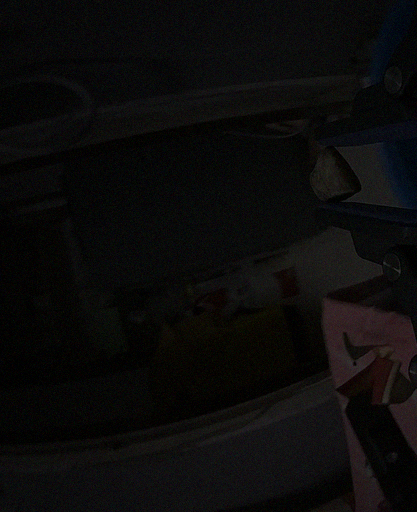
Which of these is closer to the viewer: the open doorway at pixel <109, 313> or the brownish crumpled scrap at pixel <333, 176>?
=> Pretty sure it's the brownish crumpled scrap.
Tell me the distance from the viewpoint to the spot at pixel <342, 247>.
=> Close to 48.1 in.
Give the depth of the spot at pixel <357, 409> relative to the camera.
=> Approximately 5.4 in.
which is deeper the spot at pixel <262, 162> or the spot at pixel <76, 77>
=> That's the spot at pixel <262, 162>.
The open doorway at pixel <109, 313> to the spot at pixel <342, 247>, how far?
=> Just about 46.5 in.
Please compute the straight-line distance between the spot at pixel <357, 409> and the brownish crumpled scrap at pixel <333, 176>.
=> Estimated: 4.1 in.
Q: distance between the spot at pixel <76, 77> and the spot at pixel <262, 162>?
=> About 26.7 in.
